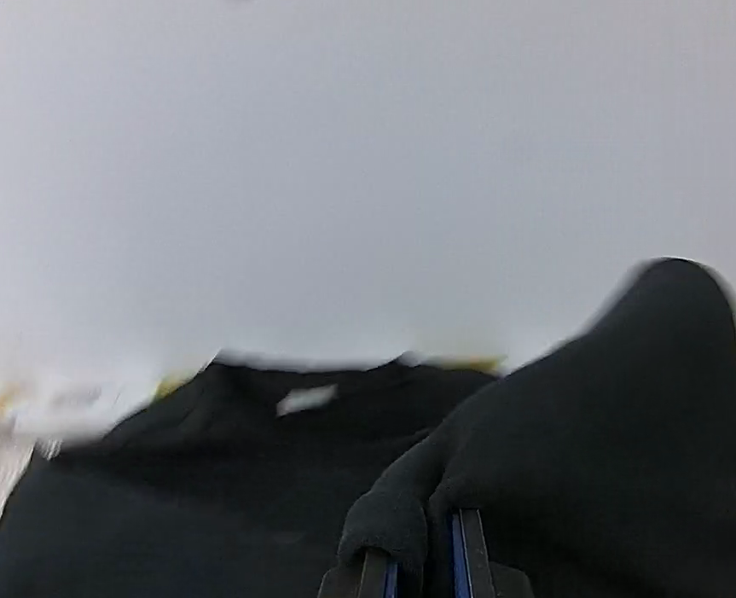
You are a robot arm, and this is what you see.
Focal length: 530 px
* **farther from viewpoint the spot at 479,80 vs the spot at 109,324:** spot at 109,324
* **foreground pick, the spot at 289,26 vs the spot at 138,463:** spot at 289,26
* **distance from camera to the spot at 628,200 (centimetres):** 34.3
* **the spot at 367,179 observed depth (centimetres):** 36.1
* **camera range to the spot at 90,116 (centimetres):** 35.5
